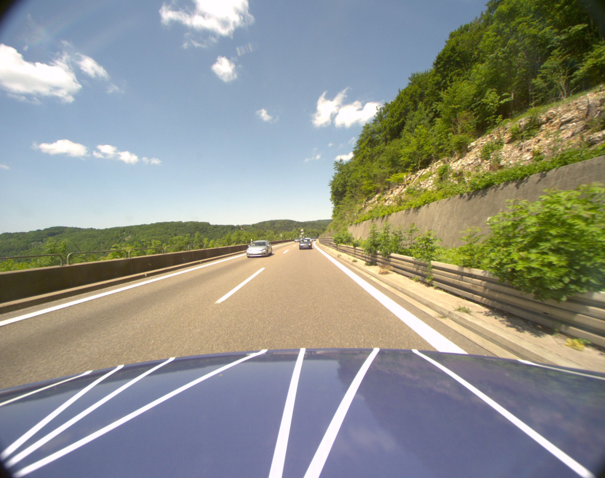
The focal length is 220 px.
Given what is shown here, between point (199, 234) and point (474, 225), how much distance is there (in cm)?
2740

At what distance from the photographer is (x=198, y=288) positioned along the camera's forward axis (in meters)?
7.74

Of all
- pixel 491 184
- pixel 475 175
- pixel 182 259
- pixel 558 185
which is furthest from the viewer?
pixel 182 259

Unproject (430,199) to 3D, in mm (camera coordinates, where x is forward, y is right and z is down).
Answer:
(9658, 5712, -1772)

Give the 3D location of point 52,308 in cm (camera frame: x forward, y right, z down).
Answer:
(587, -670, 187)

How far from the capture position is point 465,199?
7.44 meters

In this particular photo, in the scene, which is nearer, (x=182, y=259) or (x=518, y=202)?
(x=518, y=202)

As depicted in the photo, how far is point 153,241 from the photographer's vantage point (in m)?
26.8

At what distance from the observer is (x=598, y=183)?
4.01 meters

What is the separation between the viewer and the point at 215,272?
11486 millimetres

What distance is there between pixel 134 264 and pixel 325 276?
8.49 meters

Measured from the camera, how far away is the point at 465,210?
7.28 m

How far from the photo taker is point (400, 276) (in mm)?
7219

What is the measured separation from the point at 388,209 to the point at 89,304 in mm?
16729

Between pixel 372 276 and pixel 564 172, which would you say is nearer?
pixel 564 172

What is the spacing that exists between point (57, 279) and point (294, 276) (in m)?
7.67

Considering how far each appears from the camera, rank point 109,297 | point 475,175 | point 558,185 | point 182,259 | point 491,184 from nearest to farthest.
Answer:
1. point 558,185
2. point 491,184
3. point 109,297
4. point 475,175
5. point 182,259

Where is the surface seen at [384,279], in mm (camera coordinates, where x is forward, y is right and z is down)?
(7572, 2854, 1405)

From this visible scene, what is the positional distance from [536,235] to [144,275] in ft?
41.9

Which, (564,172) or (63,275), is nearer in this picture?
(564,172)

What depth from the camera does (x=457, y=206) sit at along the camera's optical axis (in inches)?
305

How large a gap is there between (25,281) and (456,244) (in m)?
12.8

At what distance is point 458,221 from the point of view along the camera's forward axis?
753 cm
